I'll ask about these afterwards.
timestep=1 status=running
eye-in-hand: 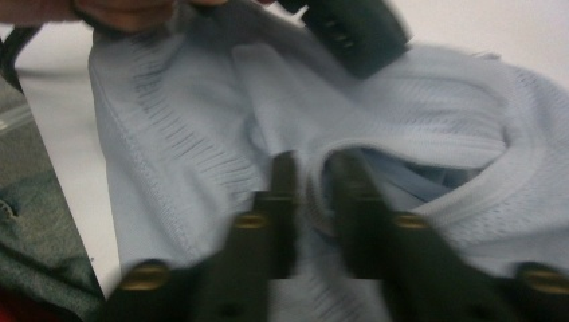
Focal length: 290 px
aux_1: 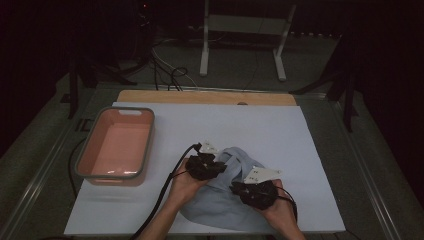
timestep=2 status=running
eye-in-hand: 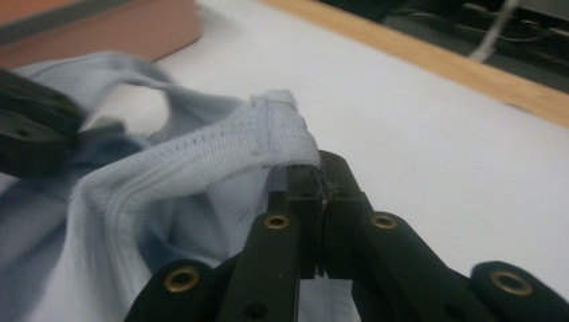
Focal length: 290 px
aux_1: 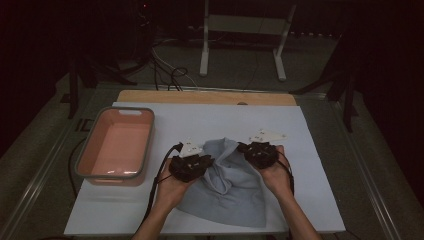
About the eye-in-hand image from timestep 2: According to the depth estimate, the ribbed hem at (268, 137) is 11.6 cm from the camera.
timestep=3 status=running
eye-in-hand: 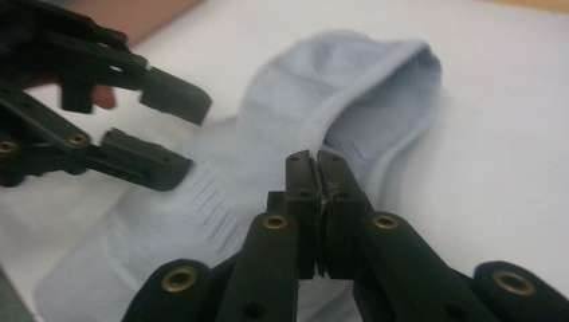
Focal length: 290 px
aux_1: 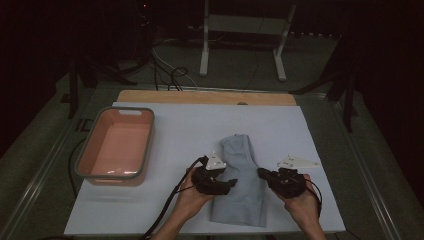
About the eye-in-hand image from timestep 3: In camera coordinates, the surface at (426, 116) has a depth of 23.2 cm.
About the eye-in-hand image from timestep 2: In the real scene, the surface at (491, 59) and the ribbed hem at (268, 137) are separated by 175.2 cm, point to point.
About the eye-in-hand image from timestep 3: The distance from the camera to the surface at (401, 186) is 21.3 cm.
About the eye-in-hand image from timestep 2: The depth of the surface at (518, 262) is 20.0 cm.
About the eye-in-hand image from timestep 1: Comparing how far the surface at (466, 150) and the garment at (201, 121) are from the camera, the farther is the garment at (201, 121).
